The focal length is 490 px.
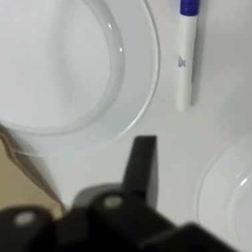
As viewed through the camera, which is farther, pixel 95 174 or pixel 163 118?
pixel 95 174

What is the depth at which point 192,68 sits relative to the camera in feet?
1.121

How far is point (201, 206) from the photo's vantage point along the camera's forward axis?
1.324 ft

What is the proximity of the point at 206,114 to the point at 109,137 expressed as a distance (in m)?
0.078

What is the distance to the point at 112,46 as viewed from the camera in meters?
0.347

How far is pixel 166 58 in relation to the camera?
344 mm

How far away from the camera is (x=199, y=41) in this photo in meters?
0.332

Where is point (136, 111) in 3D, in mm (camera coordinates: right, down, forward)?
(8, -11, 370)

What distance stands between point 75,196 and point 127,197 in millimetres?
318

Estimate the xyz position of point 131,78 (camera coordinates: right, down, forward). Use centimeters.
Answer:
(0.5, -3.5, 35.6)

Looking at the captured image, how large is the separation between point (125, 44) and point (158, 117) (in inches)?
2.44

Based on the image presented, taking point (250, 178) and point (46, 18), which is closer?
point (46, 18)

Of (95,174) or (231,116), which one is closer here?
(231,116)

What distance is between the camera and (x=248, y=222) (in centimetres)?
40.1

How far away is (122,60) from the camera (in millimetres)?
351

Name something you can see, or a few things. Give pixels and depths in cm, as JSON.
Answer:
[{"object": "blue-capped pen", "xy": [189, 6], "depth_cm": 30.8}]

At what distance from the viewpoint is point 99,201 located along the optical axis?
117 millimetres

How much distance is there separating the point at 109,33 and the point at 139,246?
261 millimetres
